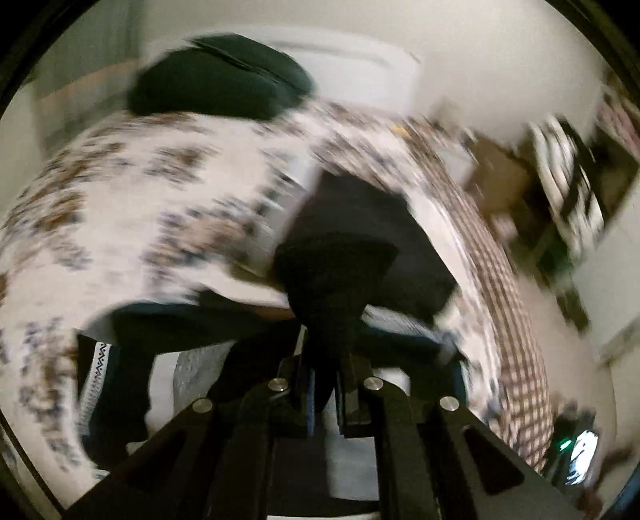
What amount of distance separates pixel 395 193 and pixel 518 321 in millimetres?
454

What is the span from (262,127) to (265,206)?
1.682ft

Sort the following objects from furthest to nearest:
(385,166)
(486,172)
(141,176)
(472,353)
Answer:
1. (486,172)
2. (385,166)
3. (141,176)
4. (472,353)

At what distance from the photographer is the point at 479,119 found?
4.528 feet

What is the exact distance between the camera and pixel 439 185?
0.73 meters

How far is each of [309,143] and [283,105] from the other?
317 millimetres

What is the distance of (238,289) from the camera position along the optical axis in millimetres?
340

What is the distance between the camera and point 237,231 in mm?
416

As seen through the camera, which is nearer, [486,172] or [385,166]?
[385,166]

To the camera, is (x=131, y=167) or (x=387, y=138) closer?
(x=131, y=167)

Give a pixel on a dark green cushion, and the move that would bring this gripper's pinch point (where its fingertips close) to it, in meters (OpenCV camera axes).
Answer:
(224,76), offset (-0.426, -0.885, 0.614)

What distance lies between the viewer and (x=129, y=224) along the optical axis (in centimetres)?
38.5

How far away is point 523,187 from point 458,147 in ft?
2.23

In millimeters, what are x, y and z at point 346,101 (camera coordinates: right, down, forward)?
(154, -1103, 1301)

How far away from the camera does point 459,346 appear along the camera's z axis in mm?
334

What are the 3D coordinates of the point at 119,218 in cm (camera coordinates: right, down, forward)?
(-45.1, -12.0, 39.3)

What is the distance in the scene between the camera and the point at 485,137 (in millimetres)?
1495

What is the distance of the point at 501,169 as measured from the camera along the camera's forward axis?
1289mm
